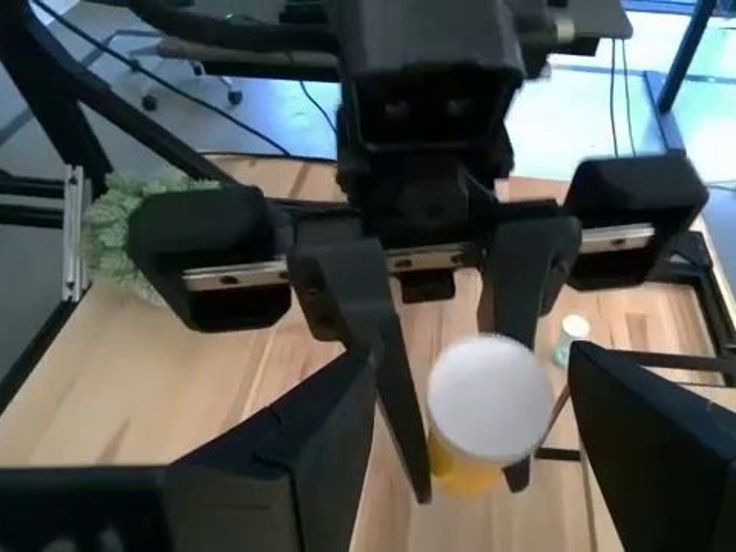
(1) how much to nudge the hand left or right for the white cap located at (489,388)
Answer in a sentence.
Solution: Laterally, the white cap located at (489,388) lies away from the gripper tips by 0.4 centimeters right.
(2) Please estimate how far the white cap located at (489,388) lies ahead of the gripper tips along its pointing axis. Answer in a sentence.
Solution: The forward offset of the white cap located at (489,388) from the gripper's fingertips along the tool axis is 1.7 centimeters.
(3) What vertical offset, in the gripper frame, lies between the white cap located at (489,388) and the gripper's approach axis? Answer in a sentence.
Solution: In the wrist camera image, the vertical offset of the white cap located at (489,388) from the gripper's pointing line is 1.9 centimeters down.
